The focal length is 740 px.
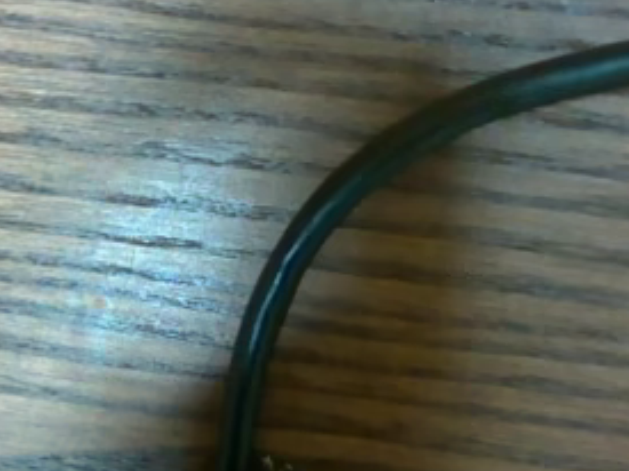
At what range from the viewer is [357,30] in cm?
8.8

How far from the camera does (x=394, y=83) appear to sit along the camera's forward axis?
0.089m

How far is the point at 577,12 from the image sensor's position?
8.8cm

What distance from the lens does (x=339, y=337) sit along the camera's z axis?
3.63 inches

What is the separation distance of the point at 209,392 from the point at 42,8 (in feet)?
0.168

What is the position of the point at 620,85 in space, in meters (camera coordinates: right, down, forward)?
(0.035, -0.017, 0.089)

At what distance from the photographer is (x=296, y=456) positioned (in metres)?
0.094

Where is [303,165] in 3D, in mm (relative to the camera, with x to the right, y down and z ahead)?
(-2, -8, 90)

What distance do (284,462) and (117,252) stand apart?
0.034 metres

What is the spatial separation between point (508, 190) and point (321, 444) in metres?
0.039

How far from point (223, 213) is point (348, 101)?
20mm

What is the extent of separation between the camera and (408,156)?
0.293 ft

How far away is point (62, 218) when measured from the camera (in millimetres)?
90

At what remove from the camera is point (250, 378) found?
3.58 inches

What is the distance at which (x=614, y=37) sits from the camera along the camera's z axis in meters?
0.088

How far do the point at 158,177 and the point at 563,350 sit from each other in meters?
0.054

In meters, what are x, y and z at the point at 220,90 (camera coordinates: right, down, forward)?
(-0.011, -0.017, 0.089)
